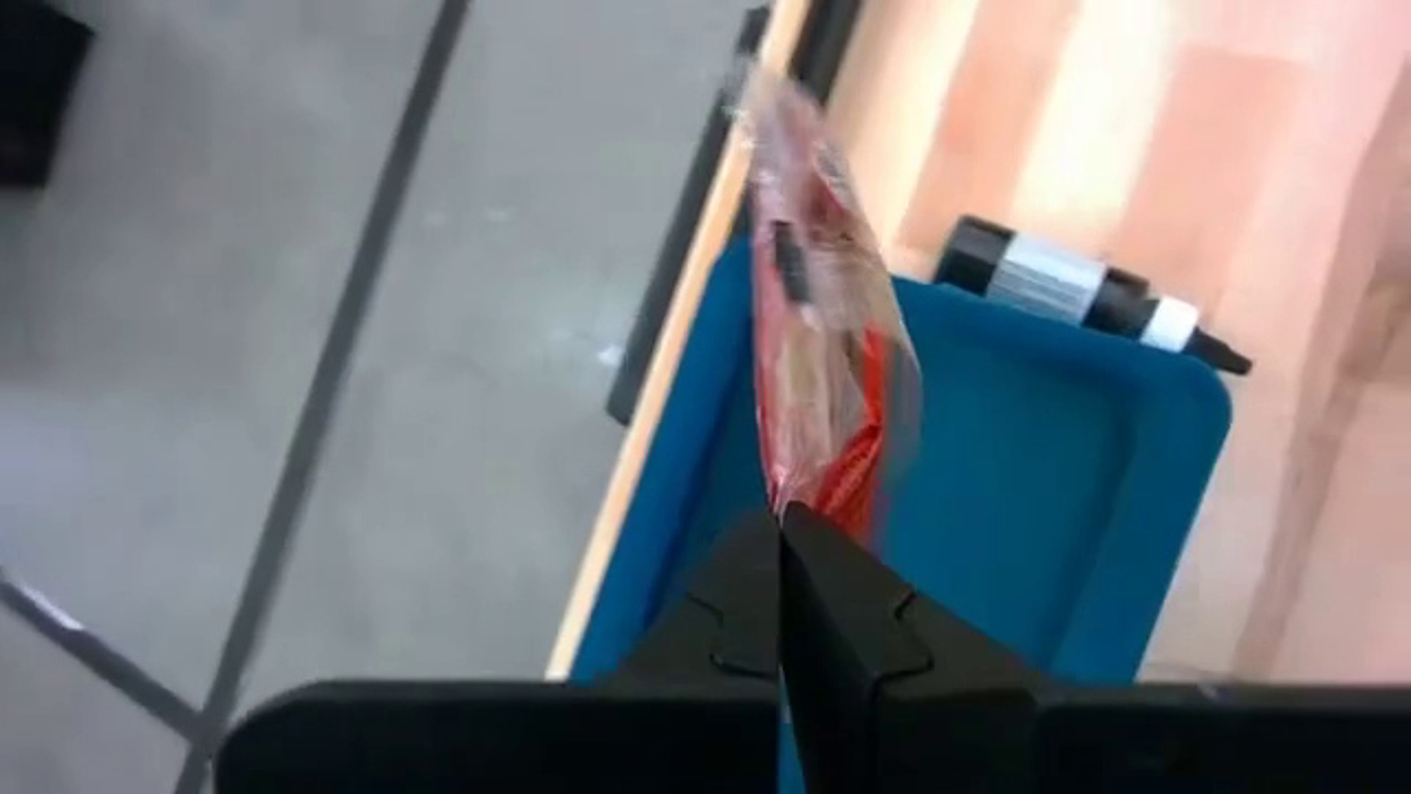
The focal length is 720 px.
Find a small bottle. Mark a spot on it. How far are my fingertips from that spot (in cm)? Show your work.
Where the fingertips would meet: at (778, 528), depth ≈ 11.0 cm
Small bottle: at (1002, 263), depth ≈ 28.5 cm
Forward = object depth - fingertip depth = 28.5 - 11.0 = 17.5 cm
Right of the fingertips ≈ 10.6 cm
Down from the fingertips ≈ -7.5 cm
Distance = sqrt(forward^2 + right^2 + down^2) = sqrt(17.5^2 + 10.6^2 + (-7.5)^2) = 21.8 cm
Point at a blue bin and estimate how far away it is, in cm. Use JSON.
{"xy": [1074, 420], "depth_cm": 29.9}
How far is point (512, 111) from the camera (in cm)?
143.4
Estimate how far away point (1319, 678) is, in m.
0.265
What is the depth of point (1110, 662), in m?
0.271
